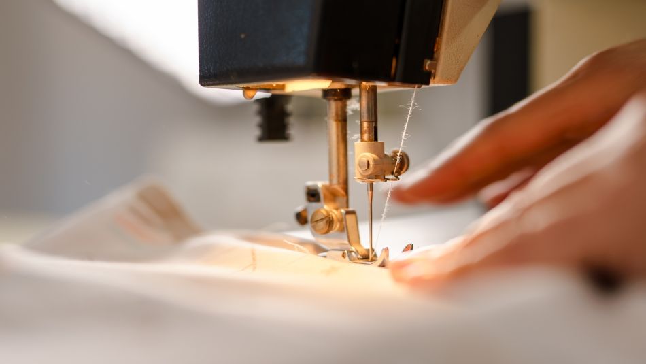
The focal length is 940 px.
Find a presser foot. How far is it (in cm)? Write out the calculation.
Position in the image: (363, 260)
Opposite edges: (321, 254), (412, 249)
Size in pixels = √((412 − 321)² + (254 − 249)²) = 91 px
Actual size ≈ 3.1 cm
Depth = focal length × actual size / size in pixels = 940 × 3.1 / 91 = 32.0 cm
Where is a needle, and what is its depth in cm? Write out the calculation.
Position in the image: (370, 220)
Opposite edges: (370, 182), (370, 260)
Size in pixels = 260 − 182 = 78 px
Actual size ≈ 2.6 cm
Depth = focal length × actual size / size in pixels = 940 × 2.6 / 78 = 31.3 cm
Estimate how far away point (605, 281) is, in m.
0.236
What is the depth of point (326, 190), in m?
0.336
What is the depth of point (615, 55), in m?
0.343
